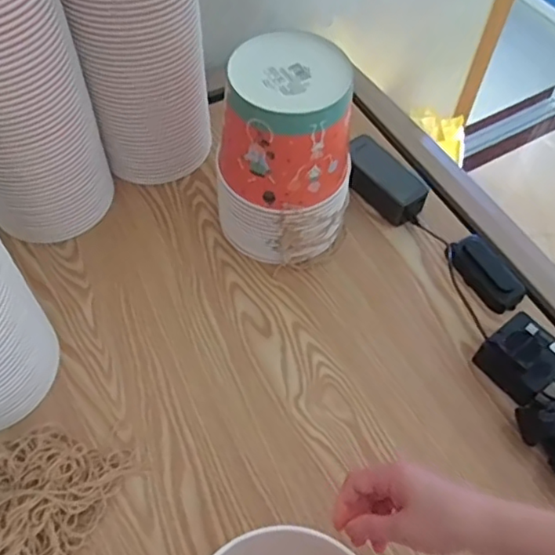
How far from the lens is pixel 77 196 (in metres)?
0.726

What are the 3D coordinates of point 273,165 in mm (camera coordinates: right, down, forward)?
(-5, -119, 624)

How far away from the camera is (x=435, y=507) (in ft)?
1.427

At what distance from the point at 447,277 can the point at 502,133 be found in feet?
4.752

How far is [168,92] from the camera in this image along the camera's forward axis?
29.12 inches

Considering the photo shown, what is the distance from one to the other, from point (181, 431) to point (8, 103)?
391 mm

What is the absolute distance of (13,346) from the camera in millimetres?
570

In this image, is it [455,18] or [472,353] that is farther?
[455,18]

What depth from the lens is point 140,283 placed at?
2.444ft

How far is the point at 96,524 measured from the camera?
1.935 ft

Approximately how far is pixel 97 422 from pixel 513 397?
18.21 inches

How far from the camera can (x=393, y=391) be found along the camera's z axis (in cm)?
68.1

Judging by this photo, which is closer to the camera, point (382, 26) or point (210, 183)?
point (210, 183)

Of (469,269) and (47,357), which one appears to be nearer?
(47,357)

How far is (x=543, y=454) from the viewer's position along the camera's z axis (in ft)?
2.101

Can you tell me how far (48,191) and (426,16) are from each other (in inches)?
43.96

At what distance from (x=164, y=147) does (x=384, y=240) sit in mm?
322

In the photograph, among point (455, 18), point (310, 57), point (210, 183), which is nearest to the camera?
point (310, 57)

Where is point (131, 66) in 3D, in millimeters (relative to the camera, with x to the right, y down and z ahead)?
(-173, -250, 691)

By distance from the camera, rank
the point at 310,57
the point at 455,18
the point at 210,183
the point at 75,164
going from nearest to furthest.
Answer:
the point at 310,57
the point at 75,164
the point at 210,183
the point at 455,18

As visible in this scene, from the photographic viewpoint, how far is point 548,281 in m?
0.767

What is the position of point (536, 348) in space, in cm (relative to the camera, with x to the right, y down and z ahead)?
(28.4, 7.8, 66.1)
